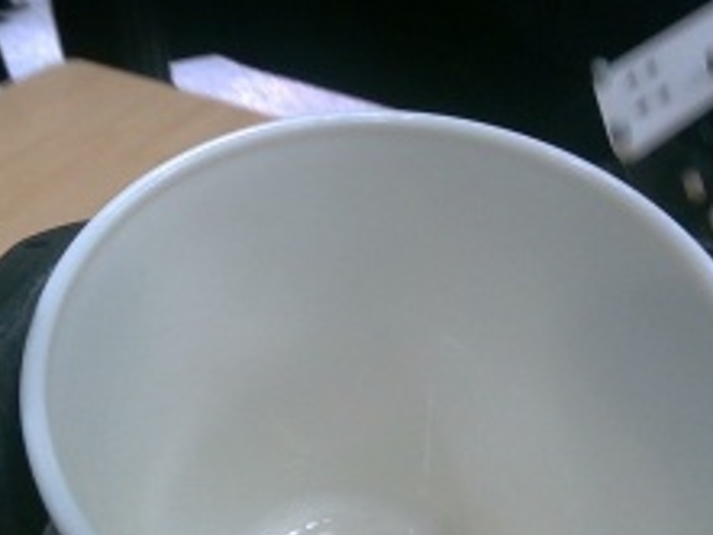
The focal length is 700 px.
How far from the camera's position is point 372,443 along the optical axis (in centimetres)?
12.3

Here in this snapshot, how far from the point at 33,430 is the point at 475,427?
6.8 centimetres

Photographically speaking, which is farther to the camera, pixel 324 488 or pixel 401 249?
pixel 324 488

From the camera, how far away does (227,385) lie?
3.90 inches

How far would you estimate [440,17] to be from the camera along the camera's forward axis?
1199mm

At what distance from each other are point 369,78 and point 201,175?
129.5 cm

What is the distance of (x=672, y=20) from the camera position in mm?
1030

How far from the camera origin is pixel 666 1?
102.1 centimetres

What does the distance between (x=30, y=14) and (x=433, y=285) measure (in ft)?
7.837

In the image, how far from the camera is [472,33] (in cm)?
118.6

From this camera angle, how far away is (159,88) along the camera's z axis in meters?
0.500

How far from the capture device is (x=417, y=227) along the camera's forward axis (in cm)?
9.4

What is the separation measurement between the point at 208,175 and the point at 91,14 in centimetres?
138.4

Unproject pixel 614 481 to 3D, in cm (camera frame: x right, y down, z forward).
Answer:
(3.1, 2.6, 8.8)

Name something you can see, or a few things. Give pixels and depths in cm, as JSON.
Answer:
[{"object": "cup", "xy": [404, 375], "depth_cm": 11.2}]

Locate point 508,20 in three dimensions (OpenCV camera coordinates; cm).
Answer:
(24.4, -40.2, 114.8)

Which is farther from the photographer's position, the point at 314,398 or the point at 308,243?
the point at 314,398

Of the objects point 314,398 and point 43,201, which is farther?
point 43,201
